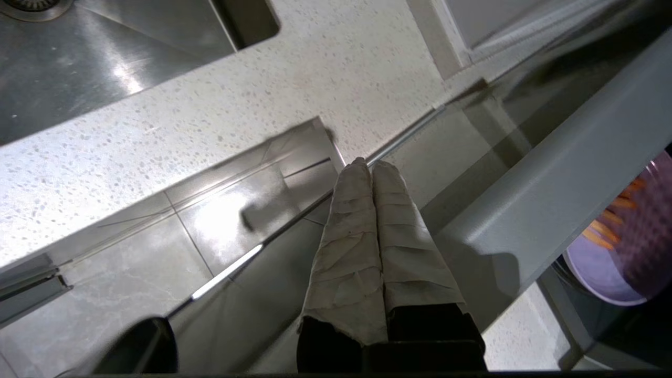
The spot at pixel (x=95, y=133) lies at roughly 33.3 cm from the camera.
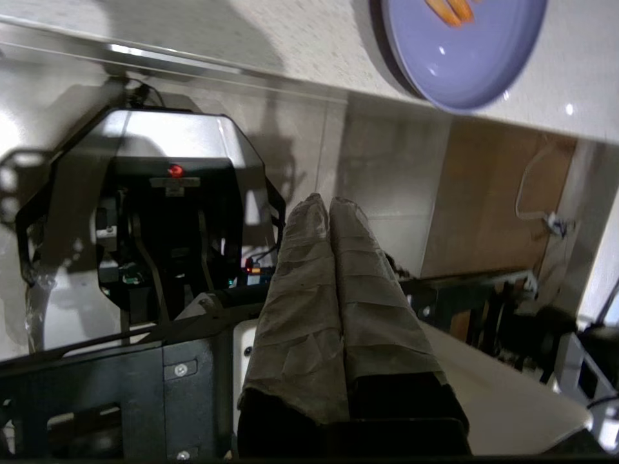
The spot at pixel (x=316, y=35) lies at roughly 31.6 cm from the camera.
